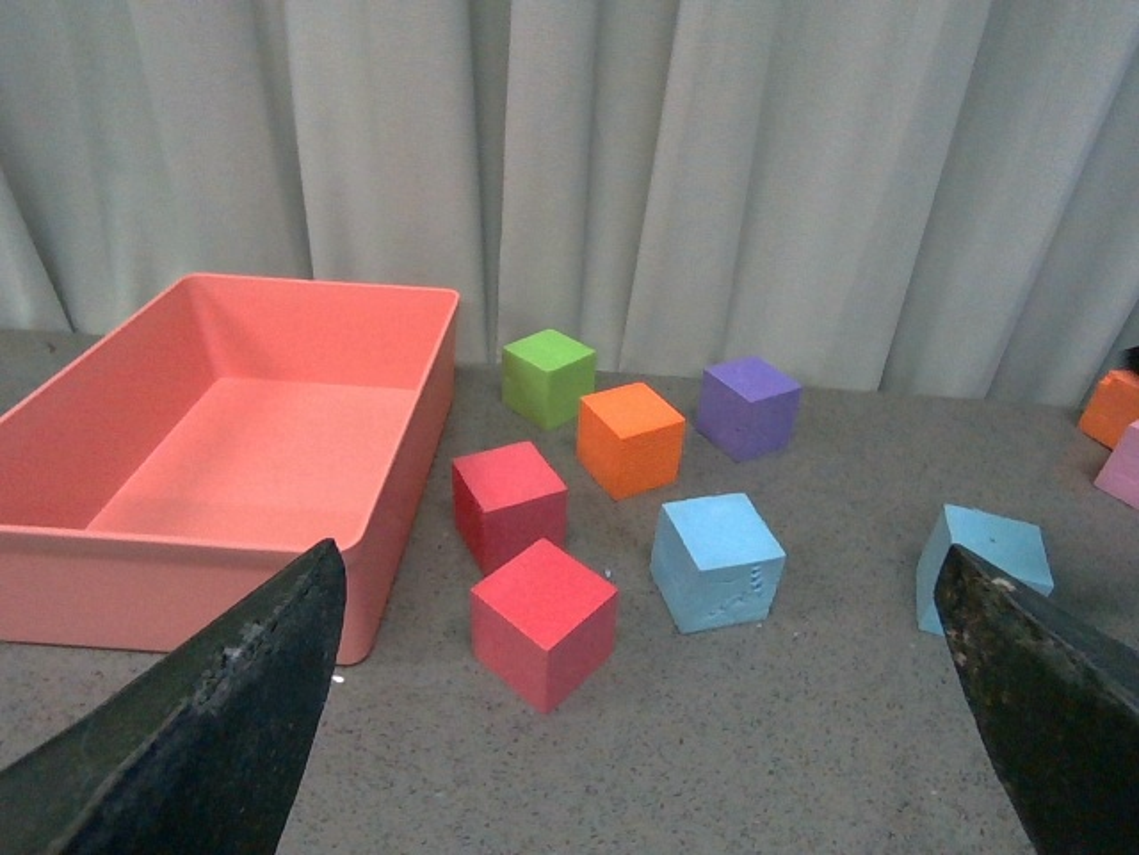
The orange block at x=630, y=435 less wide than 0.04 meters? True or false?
False.
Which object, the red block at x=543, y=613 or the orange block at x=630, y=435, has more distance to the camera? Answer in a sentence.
Measured from the camera, the farther of the red block at x=543, y=613 and the orange block at x=630, y=435 is the orange block.
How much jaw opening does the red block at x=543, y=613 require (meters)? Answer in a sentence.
The breadth of the red block at x=543, y=613 is about 0.082 meters.
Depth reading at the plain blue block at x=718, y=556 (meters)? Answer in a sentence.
The plain blue block at x=718, y=556 sits 0.423 meters from the camera.
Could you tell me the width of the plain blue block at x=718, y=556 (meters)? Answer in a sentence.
The width across the plain blue block at x=718, y=556 works out to 0.088 meters.
